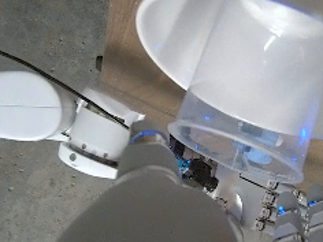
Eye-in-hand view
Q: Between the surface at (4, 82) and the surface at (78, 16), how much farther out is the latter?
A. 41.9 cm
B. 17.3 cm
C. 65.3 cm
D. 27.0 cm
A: A. 41.9 cm
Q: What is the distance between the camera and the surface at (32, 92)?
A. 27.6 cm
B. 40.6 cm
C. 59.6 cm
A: B. 40.6 cm
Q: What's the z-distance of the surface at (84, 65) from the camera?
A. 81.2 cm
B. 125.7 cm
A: A. 81.2 cm
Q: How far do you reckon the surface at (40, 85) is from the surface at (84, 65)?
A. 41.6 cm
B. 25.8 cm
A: A. 41.6 cm
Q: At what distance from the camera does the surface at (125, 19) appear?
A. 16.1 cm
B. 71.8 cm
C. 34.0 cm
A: C. 34.0 cm
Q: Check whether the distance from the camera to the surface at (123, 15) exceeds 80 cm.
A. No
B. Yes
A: A. No
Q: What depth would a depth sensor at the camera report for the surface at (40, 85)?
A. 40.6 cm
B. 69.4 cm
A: A. 40.6 cm
